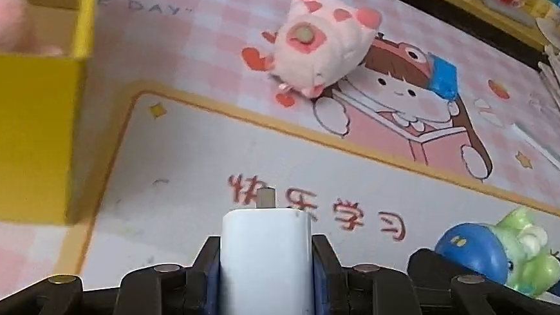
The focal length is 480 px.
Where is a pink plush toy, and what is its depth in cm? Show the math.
Location: (325, 36)
Opposite edges: (285, 20), (348, 72)
Span in the image = √((348 - 285)² + (72 - 20)²) = 82 px
True span ≈ 7.1 cm
Distance from the camera = focal length × true span / span in the image = 480 × 7.1 / 82 = 41.6 cm
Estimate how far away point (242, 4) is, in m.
0.496
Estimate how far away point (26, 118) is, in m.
0.186
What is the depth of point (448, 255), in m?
0.207
